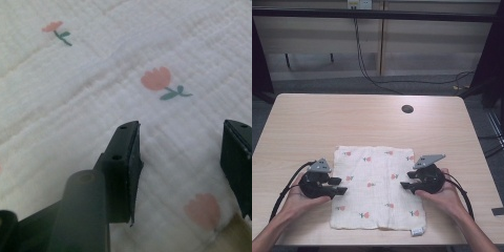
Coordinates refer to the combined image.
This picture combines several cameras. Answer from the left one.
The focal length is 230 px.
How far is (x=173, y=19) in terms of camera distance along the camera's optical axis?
0.492 ft

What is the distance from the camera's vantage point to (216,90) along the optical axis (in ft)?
0.396

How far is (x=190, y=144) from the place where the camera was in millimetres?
110

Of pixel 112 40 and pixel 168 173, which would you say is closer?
pixel 168 173

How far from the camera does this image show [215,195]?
0.098m

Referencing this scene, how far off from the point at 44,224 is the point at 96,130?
0.207 feet

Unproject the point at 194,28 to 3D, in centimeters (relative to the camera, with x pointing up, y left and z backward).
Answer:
(6.3, -4.5, -14.3)

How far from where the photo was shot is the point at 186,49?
0.449ft

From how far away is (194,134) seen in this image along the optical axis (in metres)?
0.112

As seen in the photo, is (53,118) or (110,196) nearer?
(110,196)

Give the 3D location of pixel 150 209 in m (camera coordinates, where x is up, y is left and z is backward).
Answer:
(-0.037, -0.011, -0.101)

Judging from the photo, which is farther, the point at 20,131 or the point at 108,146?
the point at 20,131

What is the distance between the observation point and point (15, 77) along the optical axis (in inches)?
5.86

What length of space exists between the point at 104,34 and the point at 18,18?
0.067 m

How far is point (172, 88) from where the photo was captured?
12.6cm

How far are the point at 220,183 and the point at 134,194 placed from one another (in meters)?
0.044

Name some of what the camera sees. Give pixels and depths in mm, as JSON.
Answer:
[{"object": "cloth", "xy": [97, 94], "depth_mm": 132}]

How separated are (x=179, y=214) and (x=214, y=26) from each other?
118 mm
